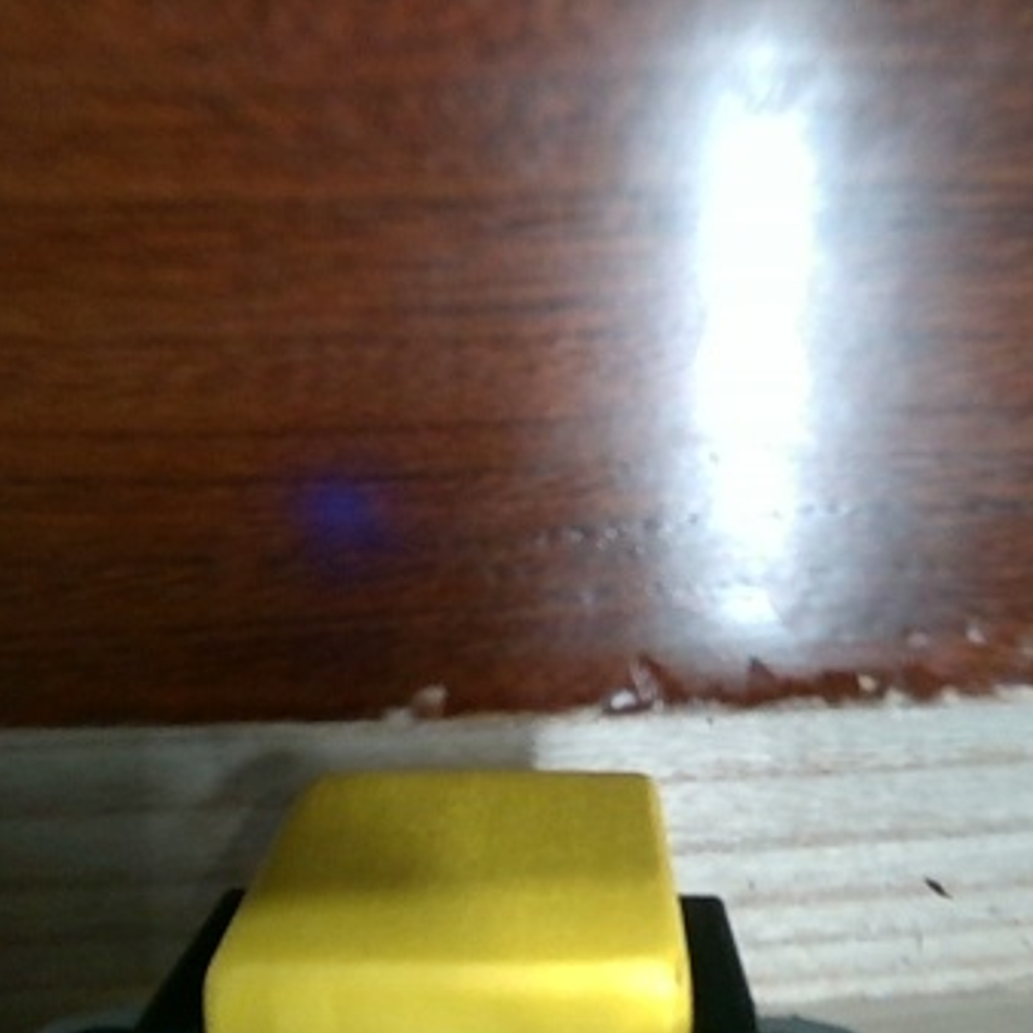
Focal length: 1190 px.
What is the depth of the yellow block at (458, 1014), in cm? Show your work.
Actual span ≈ 5.0 cm
Opposite edges: (206, 1014), (689, 1014)
Span in pixels = 689 - 206 = 483 px
Distance = focal length · actual span / span in pixels = 1190 · 5.0 / 483 = 12.3 cm
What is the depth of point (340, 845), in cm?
14.7
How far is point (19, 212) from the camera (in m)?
0.108
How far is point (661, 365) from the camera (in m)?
0.116
